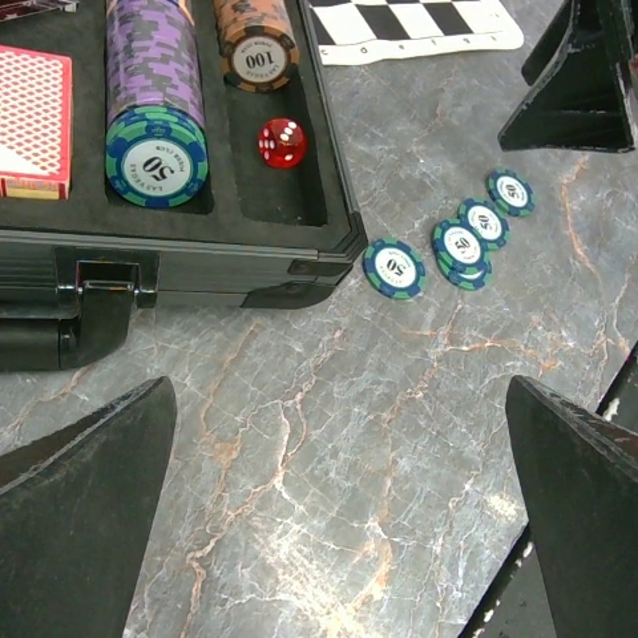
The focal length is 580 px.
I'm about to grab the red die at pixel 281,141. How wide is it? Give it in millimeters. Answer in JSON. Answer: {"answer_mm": 24}
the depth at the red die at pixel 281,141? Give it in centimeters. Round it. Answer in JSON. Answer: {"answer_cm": 27}
